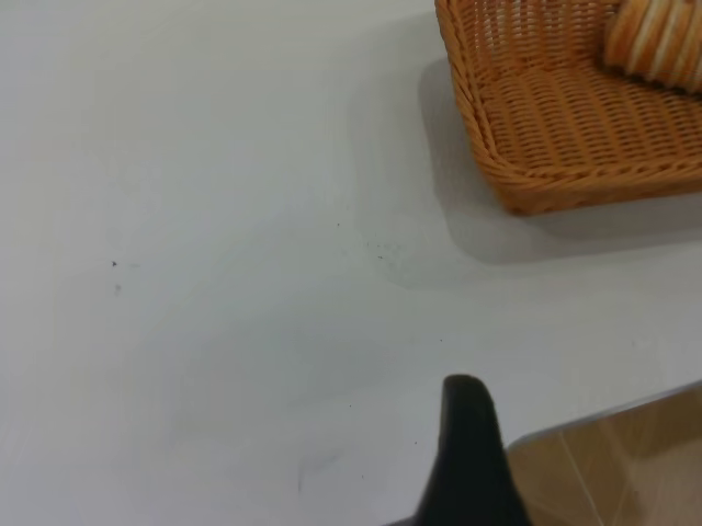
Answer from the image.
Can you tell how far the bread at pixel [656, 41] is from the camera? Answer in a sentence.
Relative to the camera, the bread at pixel [656, 41] sits at a depth of 50.1 cm.
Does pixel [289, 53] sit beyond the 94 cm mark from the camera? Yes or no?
no
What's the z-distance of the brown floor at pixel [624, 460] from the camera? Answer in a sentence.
The brown floor at pixel [624, 460] sits 143.2 cm from the camera.
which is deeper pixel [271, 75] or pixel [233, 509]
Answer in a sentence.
Given pixel [271, 75] and pixel [233, 509], the farther one from the lens is pixel [271, 75].
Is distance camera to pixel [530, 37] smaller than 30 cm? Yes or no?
no
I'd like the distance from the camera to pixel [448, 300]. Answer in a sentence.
Pixel [448, 300] lies at roughly 47.8 cm from the camera.
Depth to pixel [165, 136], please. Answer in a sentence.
From the viewpoint of this photo, pixel [165, 136] is 55.4 cm away.
